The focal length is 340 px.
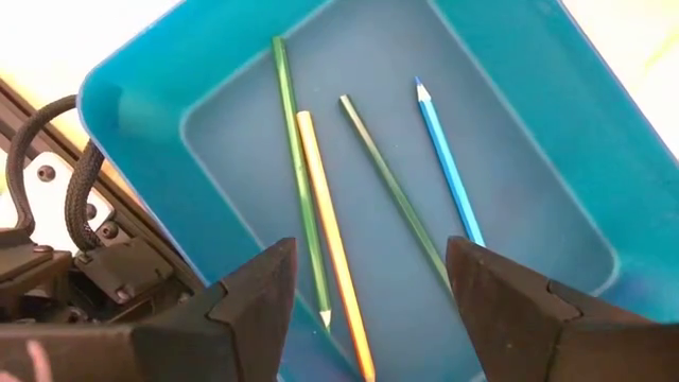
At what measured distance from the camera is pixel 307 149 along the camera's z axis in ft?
0.663

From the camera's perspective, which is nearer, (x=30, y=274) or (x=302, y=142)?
(x=30, y=274)

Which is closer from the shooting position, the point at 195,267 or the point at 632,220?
the point at 195,267

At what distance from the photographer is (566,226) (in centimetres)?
20.5

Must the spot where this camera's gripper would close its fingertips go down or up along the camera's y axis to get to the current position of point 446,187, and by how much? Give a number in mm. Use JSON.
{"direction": "up", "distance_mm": 23}

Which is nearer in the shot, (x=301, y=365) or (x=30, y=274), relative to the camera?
(x=30, y=274)

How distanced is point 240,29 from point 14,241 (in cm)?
13.4

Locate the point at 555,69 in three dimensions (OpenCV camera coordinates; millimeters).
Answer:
(103, -60, 164)

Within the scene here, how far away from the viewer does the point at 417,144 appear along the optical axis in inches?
8.05

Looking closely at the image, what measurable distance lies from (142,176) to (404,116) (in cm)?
14.1

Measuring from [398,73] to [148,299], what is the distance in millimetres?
179

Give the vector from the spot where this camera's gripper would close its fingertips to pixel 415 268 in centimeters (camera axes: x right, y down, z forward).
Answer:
(3.4, 2.6, 9.8)

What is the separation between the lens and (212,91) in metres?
0.204

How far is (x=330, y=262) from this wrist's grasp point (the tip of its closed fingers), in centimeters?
10.2

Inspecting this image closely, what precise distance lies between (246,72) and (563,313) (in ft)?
0.645

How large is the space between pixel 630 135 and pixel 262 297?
17.1 centimetres

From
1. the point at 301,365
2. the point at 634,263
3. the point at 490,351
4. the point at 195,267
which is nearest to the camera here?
the point at 490,351

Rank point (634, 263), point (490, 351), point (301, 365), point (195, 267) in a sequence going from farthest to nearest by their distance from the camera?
point (634, 263) → point (301, 365) → point (195, 267) → point (490, 351)

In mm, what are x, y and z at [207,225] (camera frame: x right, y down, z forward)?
(-69, 16, 175)

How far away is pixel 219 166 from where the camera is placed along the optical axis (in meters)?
0.206

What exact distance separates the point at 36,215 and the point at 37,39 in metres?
0.109

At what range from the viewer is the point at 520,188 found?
0.204 metres

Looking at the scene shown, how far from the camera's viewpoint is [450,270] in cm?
10.3

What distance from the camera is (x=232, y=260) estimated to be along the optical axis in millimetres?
175

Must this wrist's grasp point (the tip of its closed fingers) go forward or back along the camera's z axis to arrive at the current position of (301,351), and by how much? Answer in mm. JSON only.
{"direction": "forward", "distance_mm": 70}

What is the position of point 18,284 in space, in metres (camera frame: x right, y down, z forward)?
(-0.084, 0.024, 0.089)

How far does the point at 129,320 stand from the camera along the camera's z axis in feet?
0.502
